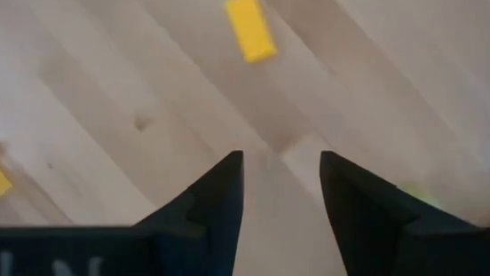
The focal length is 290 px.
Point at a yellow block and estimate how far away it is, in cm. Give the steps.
Location: (249, 26)
Edges: (234, 33), (266, 21)
Size in pixels = sqrt((266 - 234)**2 + (33 - 21)**2) = 34 px
Actual size ~ 3.2 cm
Depth = focal length * actual size / size in pixels = 290 * 3.2 / 34 = 27.3 cm
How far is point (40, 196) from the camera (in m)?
0.336
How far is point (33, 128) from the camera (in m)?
0.324
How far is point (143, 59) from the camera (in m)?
0.297
